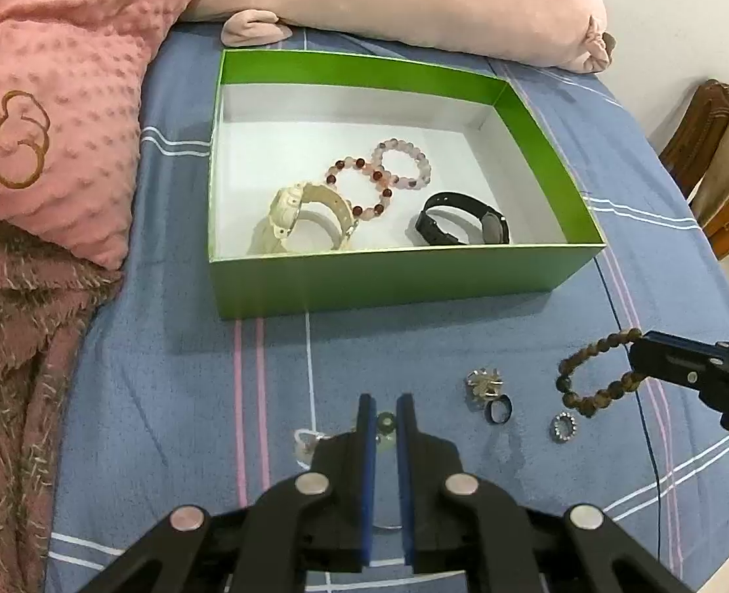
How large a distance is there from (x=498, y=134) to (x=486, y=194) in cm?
7.6

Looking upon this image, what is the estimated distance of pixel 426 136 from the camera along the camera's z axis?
37.9 cm

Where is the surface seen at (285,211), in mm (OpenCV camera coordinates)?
(-50, -54, 247)

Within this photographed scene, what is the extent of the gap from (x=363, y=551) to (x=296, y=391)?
0.180m

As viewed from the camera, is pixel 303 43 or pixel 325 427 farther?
pixel 303 43

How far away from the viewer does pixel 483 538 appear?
0.059 metres

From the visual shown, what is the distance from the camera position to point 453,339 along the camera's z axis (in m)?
0.283

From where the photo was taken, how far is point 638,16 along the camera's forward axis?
607 mm

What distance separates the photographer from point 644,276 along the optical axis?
1.241 ft

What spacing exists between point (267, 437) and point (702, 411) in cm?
43.7

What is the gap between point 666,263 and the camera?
0.404m

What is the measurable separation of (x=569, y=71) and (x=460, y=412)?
0.689 meters

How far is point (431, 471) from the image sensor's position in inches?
3.30

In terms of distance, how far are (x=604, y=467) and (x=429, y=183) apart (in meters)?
0.286

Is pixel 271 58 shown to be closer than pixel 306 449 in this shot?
No

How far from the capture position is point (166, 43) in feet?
1.207

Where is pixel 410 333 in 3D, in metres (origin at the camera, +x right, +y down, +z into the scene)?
(0.032, 0.026, 0.277)

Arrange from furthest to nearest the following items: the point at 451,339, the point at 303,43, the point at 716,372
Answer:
the point at 303,43 → the point at 451,339 → the point at 716,372

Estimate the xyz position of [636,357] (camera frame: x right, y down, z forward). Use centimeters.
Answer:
(13.7, 3.0, 16.9)

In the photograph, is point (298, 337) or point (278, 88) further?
point (278, 88)

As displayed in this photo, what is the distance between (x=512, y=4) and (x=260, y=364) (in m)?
0.527

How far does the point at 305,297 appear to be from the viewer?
0.242 metres

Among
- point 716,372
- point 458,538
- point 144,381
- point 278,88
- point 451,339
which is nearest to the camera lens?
point 458,538
